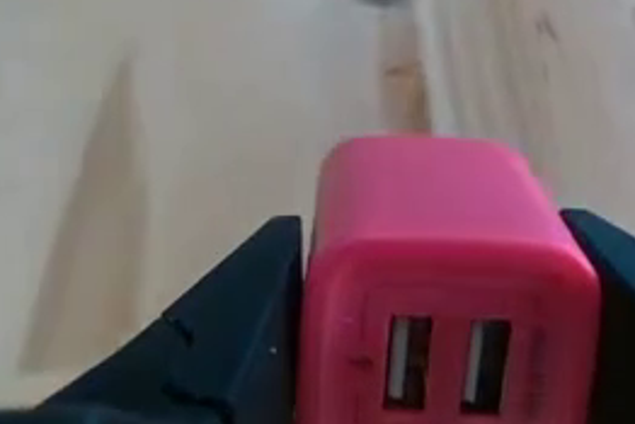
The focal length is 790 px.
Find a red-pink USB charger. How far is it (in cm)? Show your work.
Pixel: (454, 316)
Edge pixels: (301, 307), (596, 329)
Size in the image = √((596 - 301)² + (329 - 307)²) = 296 px
Actual size ≈ 3.1 cm
Depth = focal length · actual size / size in the image = 790 · 3.1 / 296 = 8.3 cm
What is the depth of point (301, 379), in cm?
8.4
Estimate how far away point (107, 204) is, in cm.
24.5
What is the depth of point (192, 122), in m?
0.265
